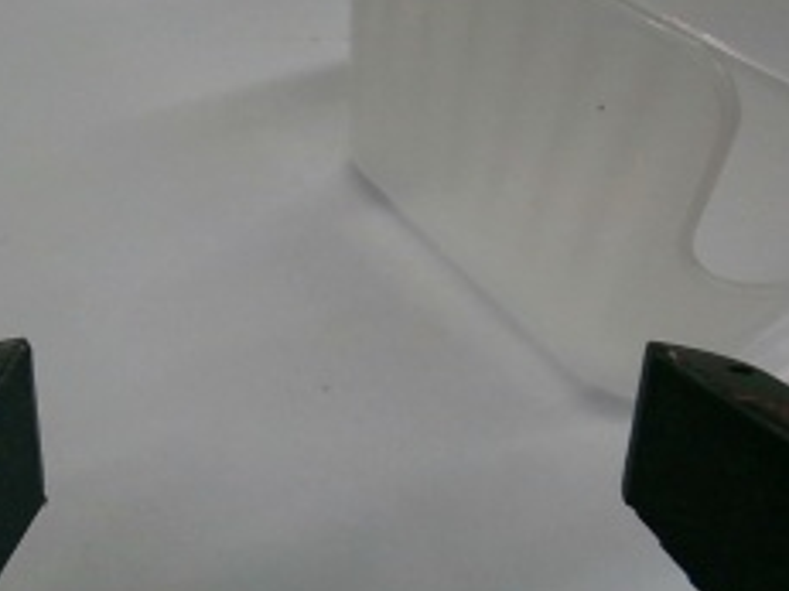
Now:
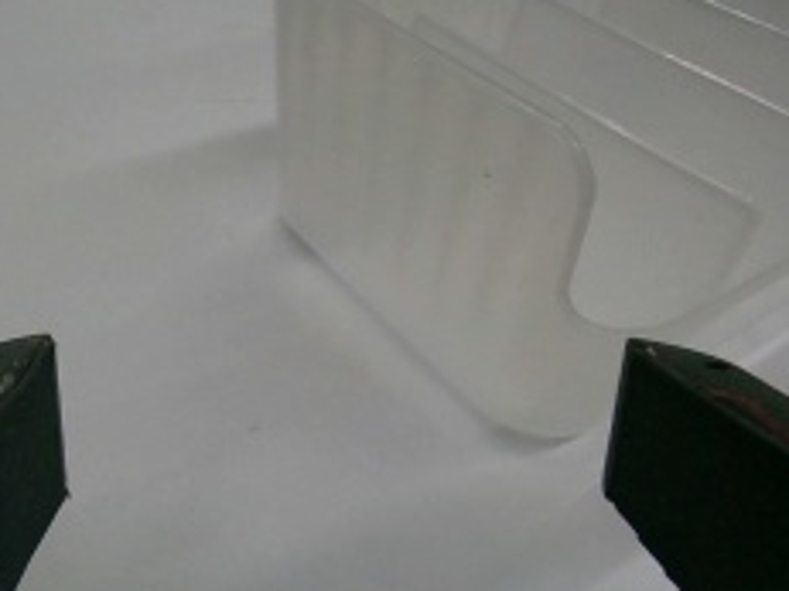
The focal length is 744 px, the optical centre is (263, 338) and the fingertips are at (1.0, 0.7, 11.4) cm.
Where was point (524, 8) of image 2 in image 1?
out of view
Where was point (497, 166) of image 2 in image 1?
[615, 96]
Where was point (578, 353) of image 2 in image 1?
[697, 311]
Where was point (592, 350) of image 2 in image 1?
[714, 307]
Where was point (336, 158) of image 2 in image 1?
[418, 96]
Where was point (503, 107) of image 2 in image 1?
[628, 27]
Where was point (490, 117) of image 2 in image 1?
[609, 39]
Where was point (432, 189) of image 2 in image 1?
[531, 127]
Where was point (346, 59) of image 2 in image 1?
out of view
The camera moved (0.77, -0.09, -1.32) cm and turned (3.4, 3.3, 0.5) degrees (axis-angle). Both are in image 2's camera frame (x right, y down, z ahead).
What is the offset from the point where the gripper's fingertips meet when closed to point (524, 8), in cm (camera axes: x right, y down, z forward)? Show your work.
In image 1: out of view, so can't triangulate
Estimated depth ≈ 26.5 cm
Right of the camera ≈ 9.4 cm
Down from the camera ≈ -11.9 cm
Offset = (right, down, depth) - fingertips = (9.4, -11.9, 26.5) - (1.0, 0.7, 11.4) = (8.4, -12.6, 15.1) cm
Between the fingers? no
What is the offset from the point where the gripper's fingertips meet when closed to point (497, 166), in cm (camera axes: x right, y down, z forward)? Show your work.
In image 1: (615, 96)
Lens distortion: small
With the camera's turn undone = (615, 96) rotated by (-3.4, -3.3, -0.5) degrees = (557, 147)
Parallax in x = 557 - 497 = 60 px
Pixels from centre = 557 - 263 = 294 px
Depth = (focal length × move right - pixels from centre × move ahead) / parallax = (744 × 0.77 - 294 × (-1.32)) / 60 = (572.88 - (-388.08)) / 60 = 960.96 / 60 = 16.0 cm
Right of the camera = (x - centre x) × depth / focal length = (497 - 263) × 16.0 / 744 = 5.0 cm
Down from the camera = (y - centre y) × depth / focal length = (166 - 338) × 16.0 / 744 = -3.7 cm
Offset = (right, down, depth) - fingertips = (5.0, -3.7, 16.0) - (1.0, 0.7, 11.4) = (4.0, -4.4, 4.6) cm
Between the fingers? no
